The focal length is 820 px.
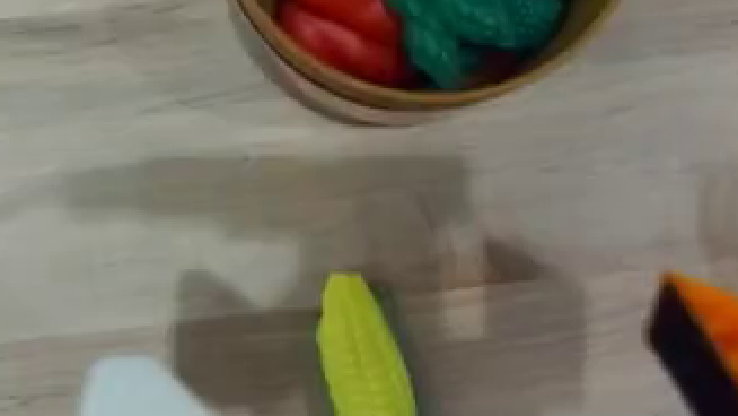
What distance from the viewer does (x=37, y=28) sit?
34.6 centimetres

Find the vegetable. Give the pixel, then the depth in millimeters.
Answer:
(366,371), 323 millimeters

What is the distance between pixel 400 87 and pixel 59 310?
17.0cm

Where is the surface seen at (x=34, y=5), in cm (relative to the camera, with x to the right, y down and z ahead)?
(-14.3, -8.6, 34.6)

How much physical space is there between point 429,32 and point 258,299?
0.136 meters

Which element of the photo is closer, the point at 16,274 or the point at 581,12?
the point at 581,12

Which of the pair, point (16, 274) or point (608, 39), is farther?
point (608, 39)

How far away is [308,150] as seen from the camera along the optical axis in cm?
35.8

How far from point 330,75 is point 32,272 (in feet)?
0.546

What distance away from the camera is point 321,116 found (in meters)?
0.360

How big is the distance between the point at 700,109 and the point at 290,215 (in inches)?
7.41

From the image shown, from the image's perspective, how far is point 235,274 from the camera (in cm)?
35.0

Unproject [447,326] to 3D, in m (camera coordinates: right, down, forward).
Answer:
(0.034, 0.052, 0.361)

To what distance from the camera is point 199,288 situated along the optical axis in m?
0.347

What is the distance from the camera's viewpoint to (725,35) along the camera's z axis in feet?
1.271

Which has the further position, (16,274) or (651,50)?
(651,50)

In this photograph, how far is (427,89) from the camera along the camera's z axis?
32.3 cm

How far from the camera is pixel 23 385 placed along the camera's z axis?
334 millimetres
